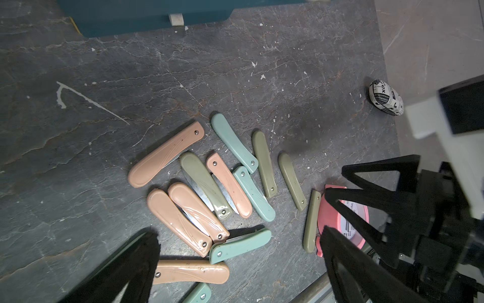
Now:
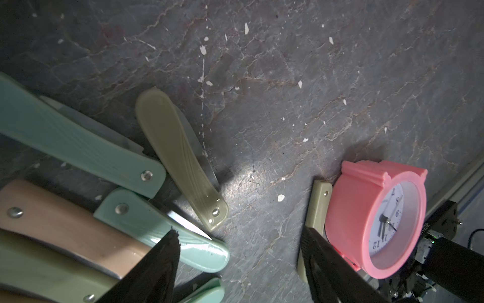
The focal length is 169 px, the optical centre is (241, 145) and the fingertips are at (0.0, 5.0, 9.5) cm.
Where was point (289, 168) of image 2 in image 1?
[301, 179]
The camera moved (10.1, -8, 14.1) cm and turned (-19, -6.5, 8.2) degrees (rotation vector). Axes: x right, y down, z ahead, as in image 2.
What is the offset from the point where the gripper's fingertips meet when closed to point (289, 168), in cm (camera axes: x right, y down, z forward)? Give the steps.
Match in image 1: (301, 179)
Lens distortion: small
With the camera's turn undone = (301, 179) rotated by (19, 6.5, -8.2) degrees = (324, 112)
Disparity in y = 112 - 168 = -56 px
Pixels from centre = 112 - 145 = -33 px
Depth = (focal length * move down - pixels from centre * move ahead) / disparity = (169 * (-8) - (-33) * 14.1) / (-56) = (-1352 - (-465.3)) / (-56) = -886.7 / (-56) = 15.8 cm
Right of the camera ~ 4.5 cm
Down from the camera ~ 2.0 cm
From the fingertips = (right, down, depth) - fingertips = (4.5, 2.0, 15.8) - (0.0, 5.0, 9.5) = (4.5, -3.0, 6.3) cm
If I closed now, would that point be between the fingertips? no
